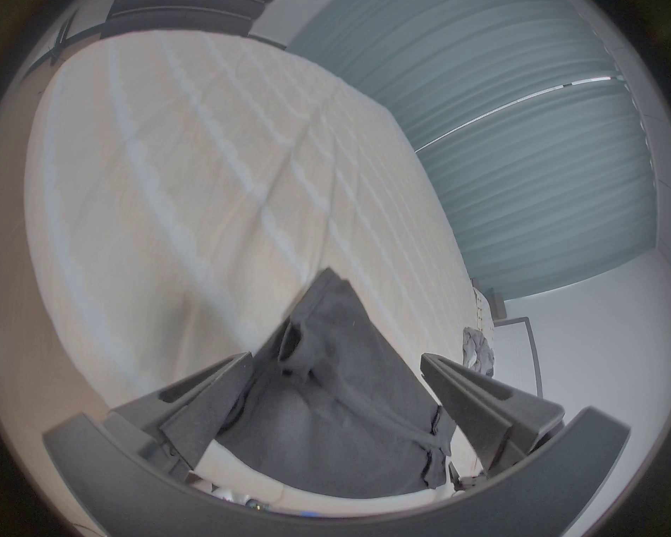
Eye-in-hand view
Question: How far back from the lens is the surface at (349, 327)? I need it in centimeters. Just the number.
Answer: 19.1

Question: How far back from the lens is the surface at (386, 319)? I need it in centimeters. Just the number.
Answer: 25.5

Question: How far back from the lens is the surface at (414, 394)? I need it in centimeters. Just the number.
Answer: 25.6

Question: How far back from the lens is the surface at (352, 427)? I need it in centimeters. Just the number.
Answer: 15.5

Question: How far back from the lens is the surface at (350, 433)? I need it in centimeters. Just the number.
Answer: 15.0

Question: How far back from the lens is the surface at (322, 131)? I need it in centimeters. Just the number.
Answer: 26.2

